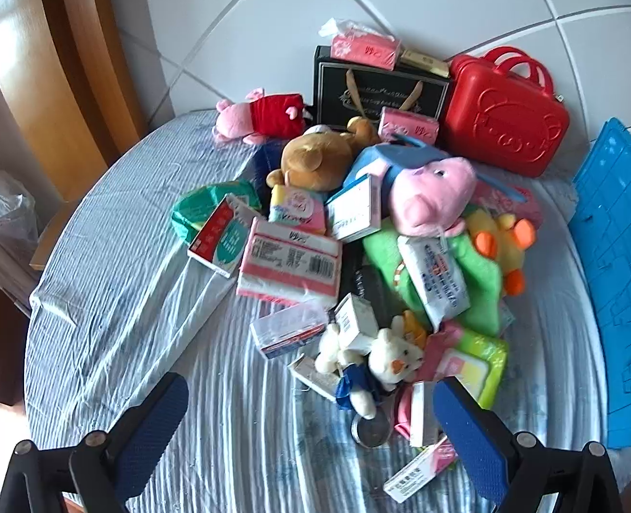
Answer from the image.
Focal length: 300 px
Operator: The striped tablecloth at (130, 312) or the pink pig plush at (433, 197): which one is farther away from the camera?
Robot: the striped tablecloth
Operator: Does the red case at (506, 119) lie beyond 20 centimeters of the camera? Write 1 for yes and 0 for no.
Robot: 1
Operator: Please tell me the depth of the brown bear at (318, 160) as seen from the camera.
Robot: 38.4 centimeters
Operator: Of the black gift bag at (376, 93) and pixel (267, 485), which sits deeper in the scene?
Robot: the black gift bag at (376, 93)
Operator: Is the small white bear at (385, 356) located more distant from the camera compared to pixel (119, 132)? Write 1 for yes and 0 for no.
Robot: 0
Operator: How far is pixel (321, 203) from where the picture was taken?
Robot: 42.5 centimeters
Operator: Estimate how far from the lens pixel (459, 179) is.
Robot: 30.9 centimeters
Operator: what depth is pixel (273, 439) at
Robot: 29.1 centimeters
